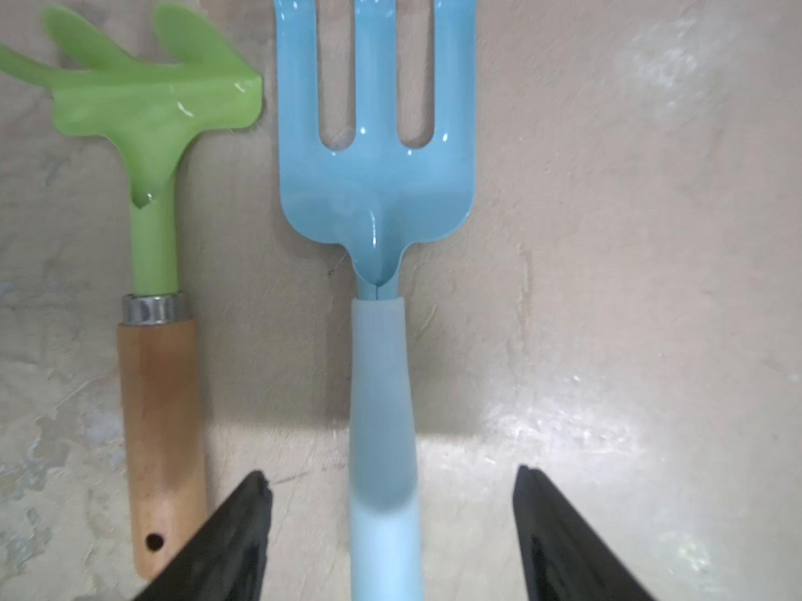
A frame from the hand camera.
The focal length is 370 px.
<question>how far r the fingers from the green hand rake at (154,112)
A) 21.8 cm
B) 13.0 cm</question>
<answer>B)</answer>
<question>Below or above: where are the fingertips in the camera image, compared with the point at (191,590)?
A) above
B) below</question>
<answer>A)</answer>
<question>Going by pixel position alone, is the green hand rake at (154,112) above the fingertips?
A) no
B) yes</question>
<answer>B)</answer>
